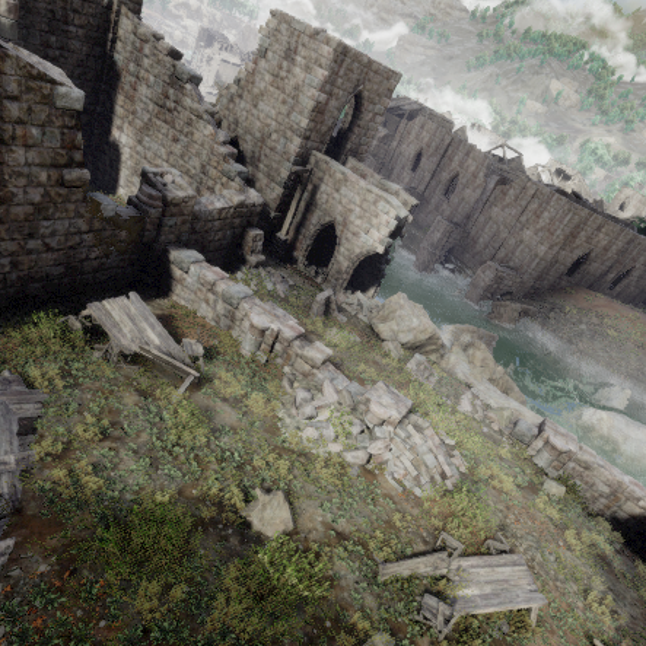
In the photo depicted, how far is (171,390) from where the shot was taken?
12.2 m

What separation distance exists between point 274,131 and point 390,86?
22.2ft

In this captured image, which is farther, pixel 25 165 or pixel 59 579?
pixel 25 165

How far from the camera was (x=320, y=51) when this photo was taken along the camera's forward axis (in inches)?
868

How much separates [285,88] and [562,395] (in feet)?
82.8

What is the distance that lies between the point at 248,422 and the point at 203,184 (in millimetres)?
12738

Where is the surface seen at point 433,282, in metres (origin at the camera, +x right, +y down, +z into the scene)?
(10.32, -3.57, 44.49)

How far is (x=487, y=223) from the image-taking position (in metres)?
48.6

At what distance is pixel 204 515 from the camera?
909cm

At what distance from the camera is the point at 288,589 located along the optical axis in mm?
8453

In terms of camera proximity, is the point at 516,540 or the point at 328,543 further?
the point at 516,540

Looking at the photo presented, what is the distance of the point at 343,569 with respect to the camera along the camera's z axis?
9.29 m

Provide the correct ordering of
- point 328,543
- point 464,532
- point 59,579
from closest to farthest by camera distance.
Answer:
1. point 59,579
2. point 328,543
3. point 464,532

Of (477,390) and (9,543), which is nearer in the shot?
(9,543)

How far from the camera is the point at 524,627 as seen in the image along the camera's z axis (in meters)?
9.30

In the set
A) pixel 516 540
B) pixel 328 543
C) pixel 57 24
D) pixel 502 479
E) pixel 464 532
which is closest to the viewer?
pixel 328 543

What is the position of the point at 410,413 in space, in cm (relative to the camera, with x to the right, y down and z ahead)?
(298, 314, 1572)

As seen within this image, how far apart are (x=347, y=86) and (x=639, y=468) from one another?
2556 cm

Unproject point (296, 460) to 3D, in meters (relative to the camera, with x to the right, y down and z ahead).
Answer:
(-0.68, 3.58, 11.73)

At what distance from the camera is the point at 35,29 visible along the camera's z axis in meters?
19.1

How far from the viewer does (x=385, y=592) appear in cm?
913

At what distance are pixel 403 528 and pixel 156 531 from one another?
5.84 meters

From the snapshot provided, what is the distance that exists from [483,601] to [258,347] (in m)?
9.43
